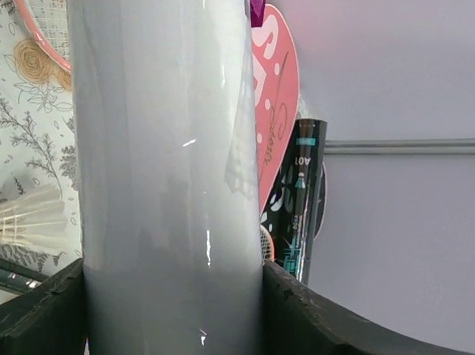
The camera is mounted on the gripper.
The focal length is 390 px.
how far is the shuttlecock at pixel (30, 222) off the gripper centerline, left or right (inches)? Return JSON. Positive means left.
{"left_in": 4.8}
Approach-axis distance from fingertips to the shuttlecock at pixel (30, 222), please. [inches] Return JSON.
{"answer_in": 4.9}
